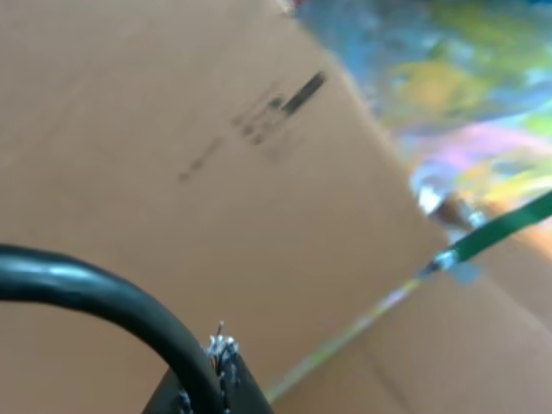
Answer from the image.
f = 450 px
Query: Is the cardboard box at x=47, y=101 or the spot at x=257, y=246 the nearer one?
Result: the cardboard box at x=47, y=101
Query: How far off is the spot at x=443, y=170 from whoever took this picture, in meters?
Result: Close to 1.170 meters.
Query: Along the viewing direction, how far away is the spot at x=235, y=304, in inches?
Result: Roughly 31.3 inches.
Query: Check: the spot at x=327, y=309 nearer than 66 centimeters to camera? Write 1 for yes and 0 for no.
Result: 0
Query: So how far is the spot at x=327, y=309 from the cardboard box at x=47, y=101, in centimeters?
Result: Best guess: 71.7 centimeters.
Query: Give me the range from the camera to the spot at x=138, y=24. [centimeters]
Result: The camera is 43.0 centimeters from the spot at x=138, y=24.
